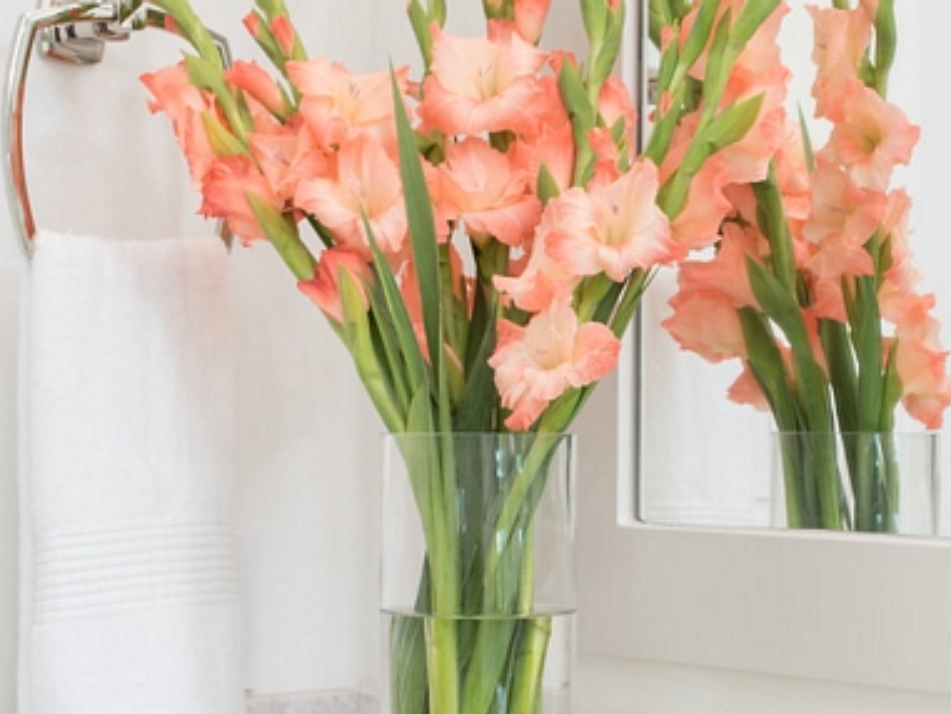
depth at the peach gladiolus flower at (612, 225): 6 ft.
